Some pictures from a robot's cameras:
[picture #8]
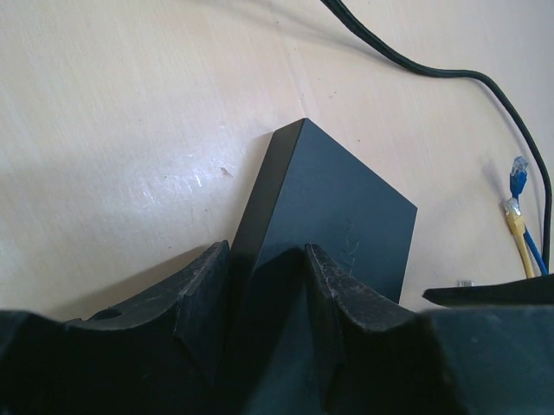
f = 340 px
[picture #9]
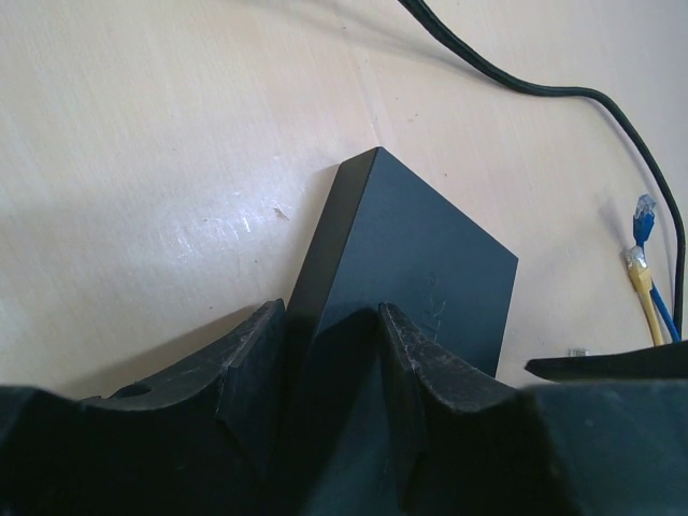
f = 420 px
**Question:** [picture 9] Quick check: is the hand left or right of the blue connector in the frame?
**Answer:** left

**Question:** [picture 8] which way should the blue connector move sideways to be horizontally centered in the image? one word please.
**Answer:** left

